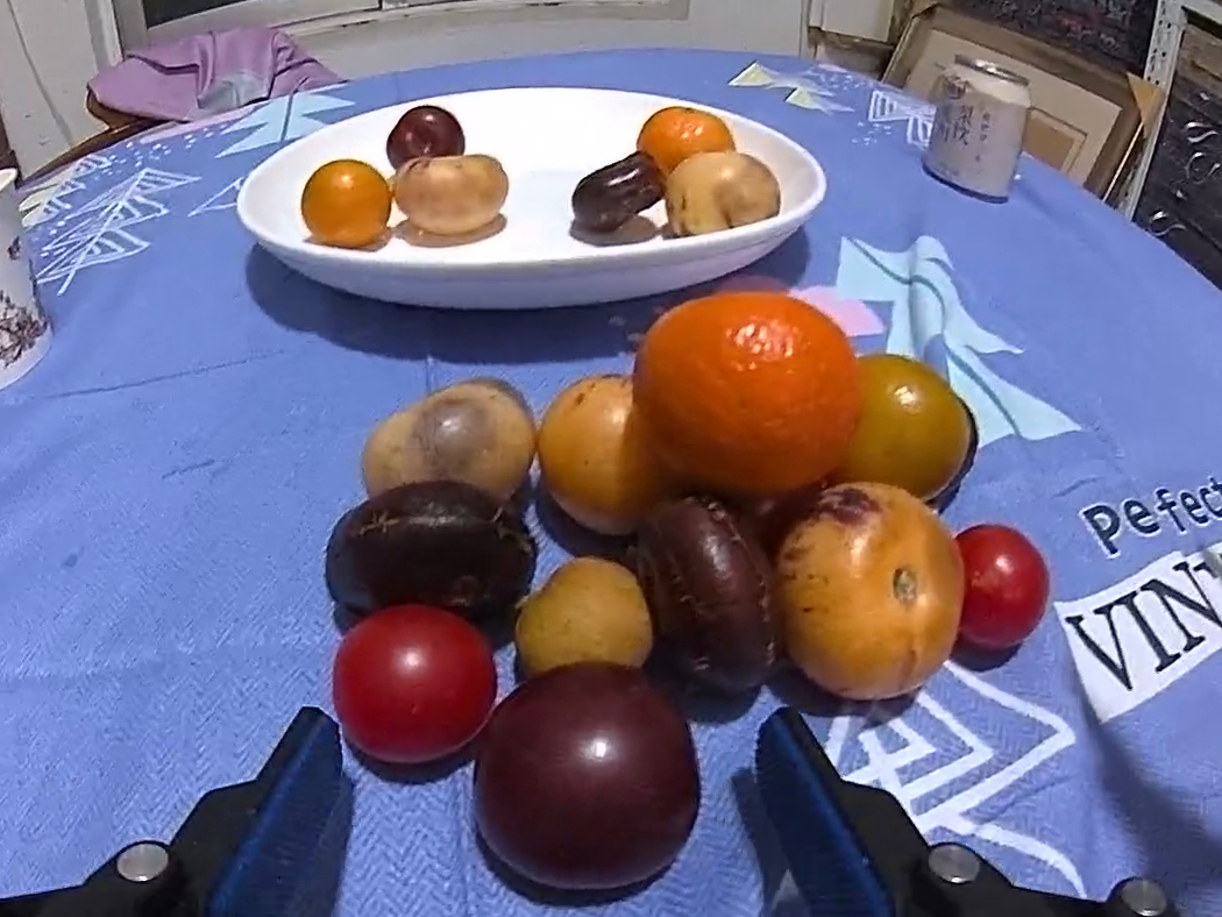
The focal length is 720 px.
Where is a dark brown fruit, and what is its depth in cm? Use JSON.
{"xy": [585, 779], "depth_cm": 10.2}
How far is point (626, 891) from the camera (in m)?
0.121
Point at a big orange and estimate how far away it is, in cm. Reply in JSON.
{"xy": [746, 395], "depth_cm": 11.9}
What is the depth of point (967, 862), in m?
0.068
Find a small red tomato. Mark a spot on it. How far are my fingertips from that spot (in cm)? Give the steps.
Where the fingertips would meet: pixel (543, 727), depth: about 13.1 cm
Small red tomato: pixel (411, 679), depth: about 12.2 cm
Forward = object depth - fingertip depth = 12.2 - 13.1 = -0.9 cm
Right of the fingertips: about -2.3 cm
Down from the fingertips: about -1.1 cm
Distance = sqrt(forward^2 + right^2 + down^2) = sqrt((-0.9)^2 + (-2.3)^2 + (-1.1)^2) = 2.7 cm
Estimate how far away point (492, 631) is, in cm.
15.5
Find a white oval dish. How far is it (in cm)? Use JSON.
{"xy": [546, 137], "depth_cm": 36.0}
